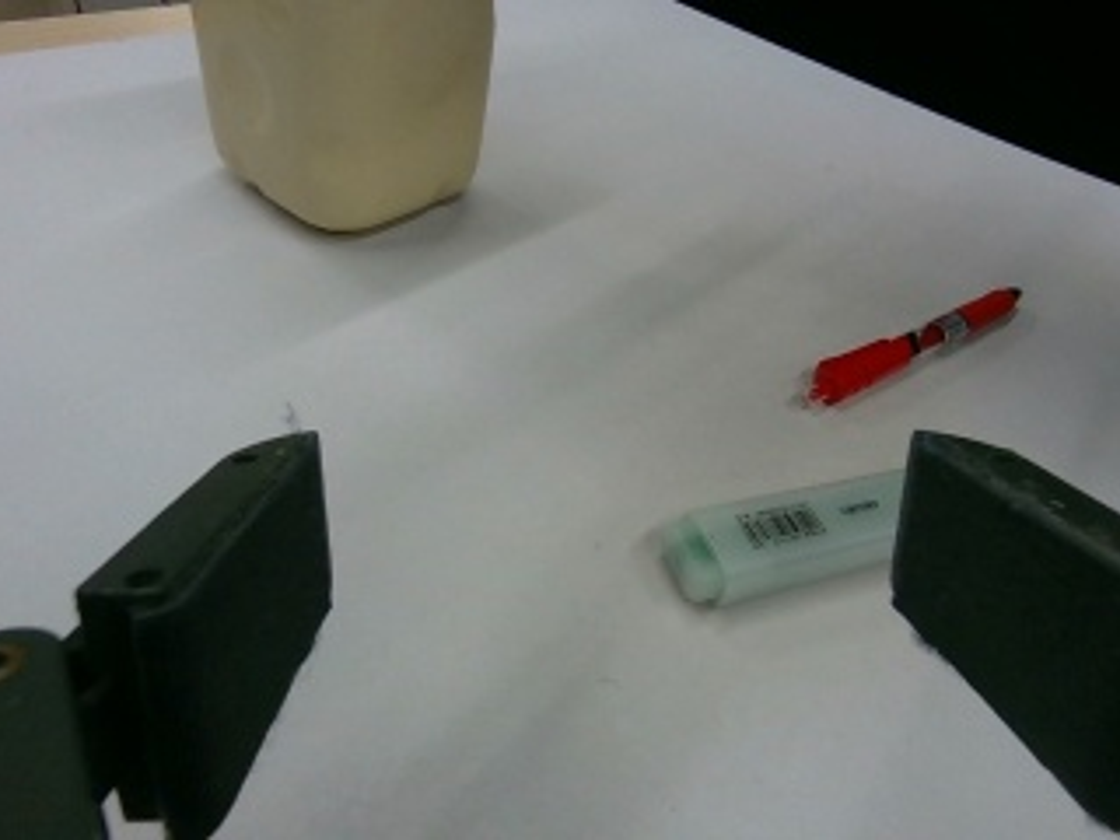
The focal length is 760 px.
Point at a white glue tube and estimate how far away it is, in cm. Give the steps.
Pixel: (757, 547)
Edge pixels: (778, 496), (797, 581)
Size in pixels = √((797 − 778)² + (581 − 496)²) = 87 px
Real size ≈ 2.3 cm
Distance = focal length × real size ÷ size in pixels = 760 × 2.3 ÷ 87 = 20.1 cm
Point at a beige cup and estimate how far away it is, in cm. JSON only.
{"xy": [344, 78], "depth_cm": 23.4}
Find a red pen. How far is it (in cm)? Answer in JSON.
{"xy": [848, 372], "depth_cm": 26.0}
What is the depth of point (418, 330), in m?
0.25
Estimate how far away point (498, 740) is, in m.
0.16
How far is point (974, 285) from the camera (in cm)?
34.2
